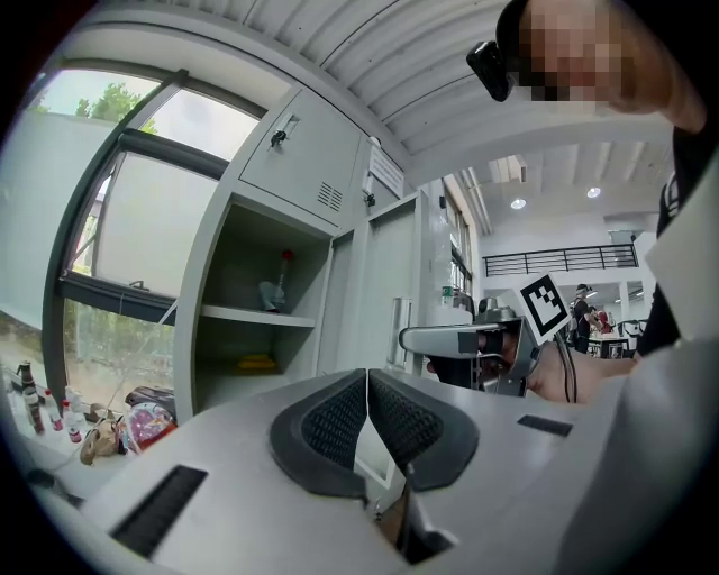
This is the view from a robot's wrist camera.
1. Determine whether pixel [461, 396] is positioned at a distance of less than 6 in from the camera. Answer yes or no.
Yes
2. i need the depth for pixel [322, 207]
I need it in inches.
15.1 in
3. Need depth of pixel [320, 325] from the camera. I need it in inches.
14.4 in
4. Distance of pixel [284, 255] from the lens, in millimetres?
591 mm
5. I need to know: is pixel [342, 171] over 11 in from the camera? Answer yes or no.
Yes
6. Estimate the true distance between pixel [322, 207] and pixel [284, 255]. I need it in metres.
0.292 m
